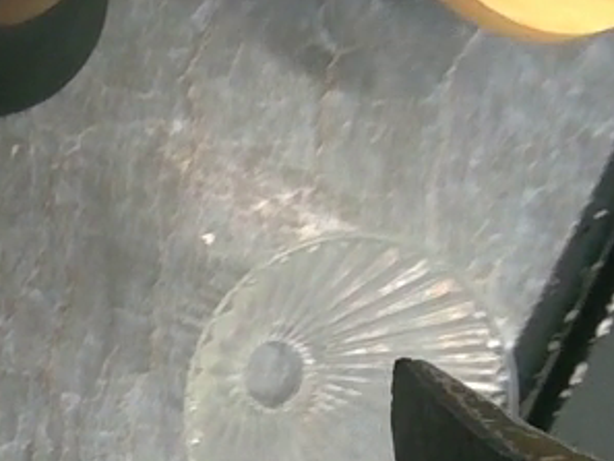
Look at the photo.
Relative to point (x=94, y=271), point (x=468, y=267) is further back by 47 millimeters.
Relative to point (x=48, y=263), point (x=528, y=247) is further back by 61 millimeters.
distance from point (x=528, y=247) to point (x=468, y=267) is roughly 27 millimeters
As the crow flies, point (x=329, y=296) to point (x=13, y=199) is 118 millimeters.
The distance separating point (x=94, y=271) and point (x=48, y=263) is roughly 16 millimeters.
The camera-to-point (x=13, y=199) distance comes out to 294 millimeters.
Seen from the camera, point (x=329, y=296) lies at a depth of 329 millimeters.
